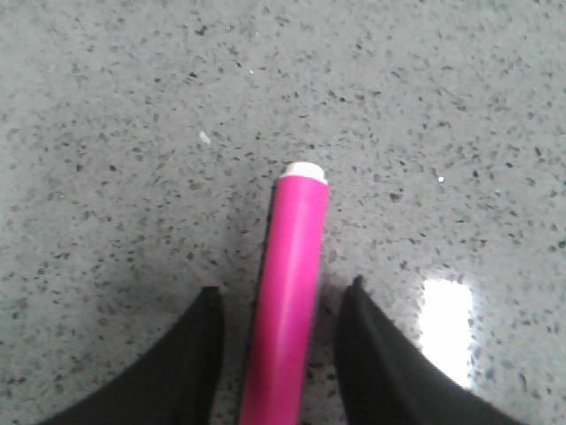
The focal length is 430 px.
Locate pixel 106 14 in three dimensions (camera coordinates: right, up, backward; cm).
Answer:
(-6.4, 6.5, -16.0)

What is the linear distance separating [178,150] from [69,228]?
0.136 feet

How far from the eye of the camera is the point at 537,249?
0.126 m

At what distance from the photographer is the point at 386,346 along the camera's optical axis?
84 mm

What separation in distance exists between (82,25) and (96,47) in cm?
1.1

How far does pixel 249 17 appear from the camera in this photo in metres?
0.154

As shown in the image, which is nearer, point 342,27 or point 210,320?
point 210,320

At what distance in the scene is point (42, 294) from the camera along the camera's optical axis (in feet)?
0.437

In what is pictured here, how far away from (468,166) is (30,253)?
0.452 ft

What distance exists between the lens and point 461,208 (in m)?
0.130

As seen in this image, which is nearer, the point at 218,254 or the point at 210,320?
the point at 210,320

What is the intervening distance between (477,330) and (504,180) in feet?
0.147

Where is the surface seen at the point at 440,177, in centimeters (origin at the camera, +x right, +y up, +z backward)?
(4.8, 0.5, -13.3)

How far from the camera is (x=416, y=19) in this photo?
0.149 metres

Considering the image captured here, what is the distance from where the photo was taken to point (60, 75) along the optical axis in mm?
154

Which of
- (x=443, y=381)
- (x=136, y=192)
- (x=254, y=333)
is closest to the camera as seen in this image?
(x=443, y=381)

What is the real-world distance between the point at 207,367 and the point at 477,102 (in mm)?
112

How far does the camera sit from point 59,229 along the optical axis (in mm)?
138

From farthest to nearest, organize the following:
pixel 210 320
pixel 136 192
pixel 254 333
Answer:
pixel 136 192 > pixel 254 333 > pixel 210 320

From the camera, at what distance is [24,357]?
129 mm

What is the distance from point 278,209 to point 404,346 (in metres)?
0.053

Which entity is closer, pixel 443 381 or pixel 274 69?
pixel 443 381

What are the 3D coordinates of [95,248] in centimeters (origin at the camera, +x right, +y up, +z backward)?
(-5.8, -1.7, -13.6)
